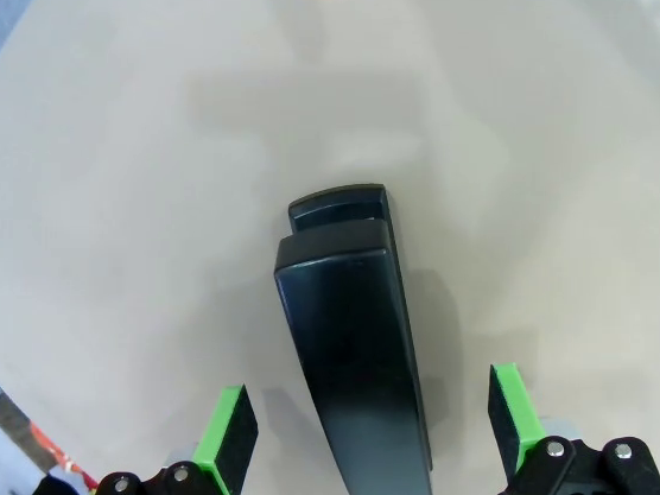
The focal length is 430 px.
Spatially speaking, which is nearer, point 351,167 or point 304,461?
point 351,167

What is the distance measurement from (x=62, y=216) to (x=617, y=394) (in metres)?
0.250

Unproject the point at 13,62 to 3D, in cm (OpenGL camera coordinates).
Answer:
(-13.5, 8.1, -13.6)

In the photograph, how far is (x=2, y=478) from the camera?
4.885 ft

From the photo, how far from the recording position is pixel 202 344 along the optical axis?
16.0 cm

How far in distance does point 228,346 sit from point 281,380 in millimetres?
25

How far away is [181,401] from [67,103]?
131mm

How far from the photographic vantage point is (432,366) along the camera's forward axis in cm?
15.6

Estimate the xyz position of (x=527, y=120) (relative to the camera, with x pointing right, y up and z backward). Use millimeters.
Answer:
(67, 44, -133)

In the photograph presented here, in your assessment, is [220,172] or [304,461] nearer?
[220,172]

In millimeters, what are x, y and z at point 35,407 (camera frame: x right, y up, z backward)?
(-155, -82, -177)

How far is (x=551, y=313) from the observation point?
14.8 centimetres

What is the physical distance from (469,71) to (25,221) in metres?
0.184

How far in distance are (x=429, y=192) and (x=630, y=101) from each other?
0.089 metres

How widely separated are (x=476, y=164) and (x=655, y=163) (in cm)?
7.8

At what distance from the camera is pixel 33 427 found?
1031mm

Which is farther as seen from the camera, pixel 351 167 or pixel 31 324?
pixel 31 324

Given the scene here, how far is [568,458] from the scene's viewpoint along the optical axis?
3.33 inches

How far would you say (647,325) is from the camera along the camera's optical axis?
0.482 ft

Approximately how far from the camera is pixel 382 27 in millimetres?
129

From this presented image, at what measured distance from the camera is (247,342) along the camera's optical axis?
158 mm
